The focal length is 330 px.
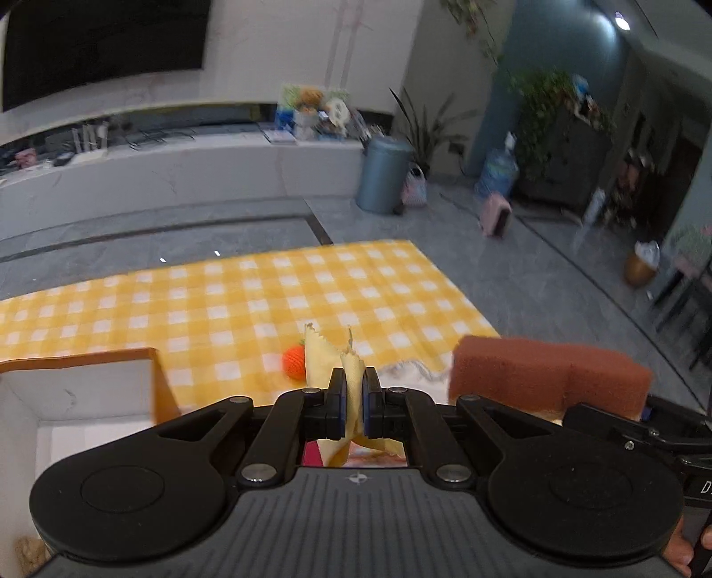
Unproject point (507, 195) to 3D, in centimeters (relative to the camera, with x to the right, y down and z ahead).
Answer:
(119.5, -81.4, 236.7)

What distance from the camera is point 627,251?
2.54m

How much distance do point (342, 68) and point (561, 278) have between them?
1700mm

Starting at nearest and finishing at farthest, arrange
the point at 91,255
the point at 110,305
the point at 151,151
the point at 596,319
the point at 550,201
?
1. the point at 110,305
2. the point at 91,255
3. the point at 151,151
4. the point at 596,319
5. the point at 550,201

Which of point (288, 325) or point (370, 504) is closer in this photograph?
point (370, 504)

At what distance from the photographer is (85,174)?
1.07m

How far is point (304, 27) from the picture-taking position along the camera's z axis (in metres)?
1.27

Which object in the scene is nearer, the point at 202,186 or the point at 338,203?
the point at 202,186

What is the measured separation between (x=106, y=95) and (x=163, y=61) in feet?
1.20

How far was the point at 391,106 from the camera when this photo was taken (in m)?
1.79

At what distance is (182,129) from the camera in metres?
1.41

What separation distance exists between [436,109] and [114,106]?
76.00 inches

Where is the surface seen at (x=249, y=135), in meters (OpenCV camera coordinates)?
(-0.564, -0.849, 1.526)

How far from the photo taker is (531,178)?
7.649 feet

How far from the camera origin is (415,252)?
26.94 inches

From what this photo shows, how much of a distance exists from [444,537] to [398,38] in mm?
2122

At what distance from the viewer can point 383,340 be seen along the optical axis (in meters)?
0.47

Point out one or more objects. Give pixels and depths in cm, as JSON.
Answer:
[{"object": "orange knitted ball", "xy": [295, 363], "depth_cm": 37.6}, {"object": "white-lined open cardboard box", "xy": [89, 400], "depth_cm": 25.1}]
